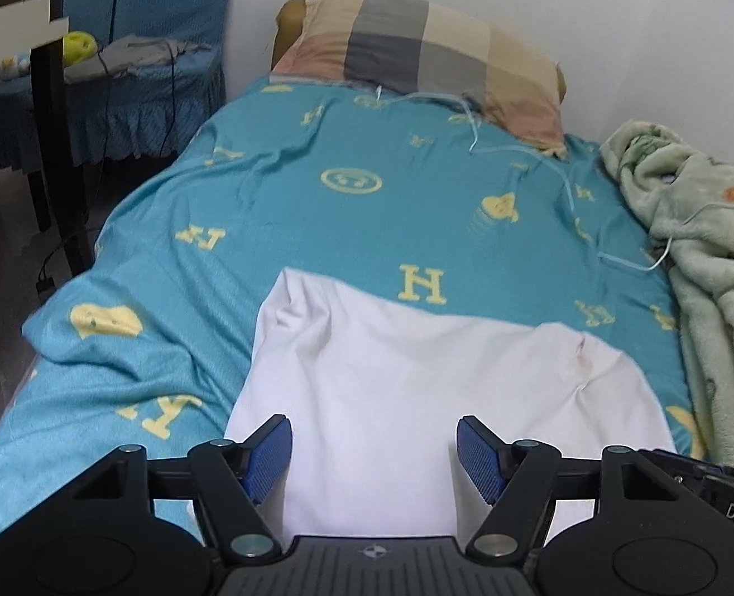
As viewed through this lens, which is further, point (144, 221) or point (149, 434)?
point (144, 221)

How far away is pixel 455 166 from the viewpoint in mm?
622

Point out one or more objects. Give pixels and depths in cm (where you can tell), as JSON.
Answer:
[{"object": "pillow", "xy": [427, 48], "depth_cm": 88.7}, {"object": "chair", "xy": [92, 103], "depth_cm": 74.8}, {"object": "bed", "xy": [349, 215], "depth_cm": 45.3}, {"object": "thin white cable", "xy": [567, 187]}, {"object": "white garment", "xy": [427, 382]}]

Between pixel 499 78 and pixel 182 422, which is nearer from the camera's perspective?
pixel 182 422

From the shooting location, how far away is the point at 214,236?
0.372 metres

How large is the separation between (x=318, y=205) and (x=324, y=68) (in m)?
0.592

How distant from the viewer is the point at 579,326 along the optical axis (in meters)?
0.395

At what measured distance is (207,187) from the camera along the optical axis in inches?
17.23

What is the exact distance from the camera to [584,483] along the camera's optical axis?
87 mm

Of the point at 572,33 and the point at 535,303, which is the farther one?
the point at 572,33

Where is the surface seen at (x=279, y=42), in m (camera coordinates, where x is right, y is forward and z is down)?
(-0.242, 0.984, -0.714)

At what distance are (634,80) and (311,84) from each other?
3.616ft

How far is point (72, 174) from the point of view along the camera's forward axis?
0.651 m

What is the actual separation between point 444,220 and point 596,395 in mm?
278

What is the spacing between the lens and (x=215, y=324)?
29.3cm

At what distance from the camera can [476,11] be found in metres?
1.021

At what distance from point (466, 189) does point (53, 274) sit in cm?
94.7

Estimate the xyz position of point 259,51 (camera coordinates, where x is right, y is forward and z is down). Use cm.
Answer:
(-33.8, 112.2, -78.3)
